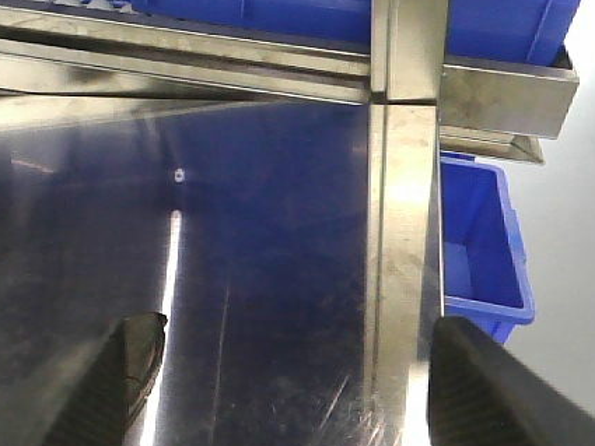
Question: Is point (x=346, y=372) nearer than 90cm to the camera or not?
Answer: yes

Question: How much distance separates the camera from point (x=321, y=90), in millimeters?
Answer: The camera is 629mm from point (x=321, y=90).

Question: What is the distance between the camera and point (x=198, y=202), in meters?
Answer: I'd estimate 0.528m.

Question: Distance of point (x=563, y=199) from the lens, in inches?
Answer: That's 64.9in.

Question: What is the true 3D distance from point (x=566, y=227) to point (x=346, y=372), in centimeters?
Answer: I get 129.5cm.

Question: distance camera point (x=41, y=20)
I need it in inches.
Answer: Depth: 26.4in.

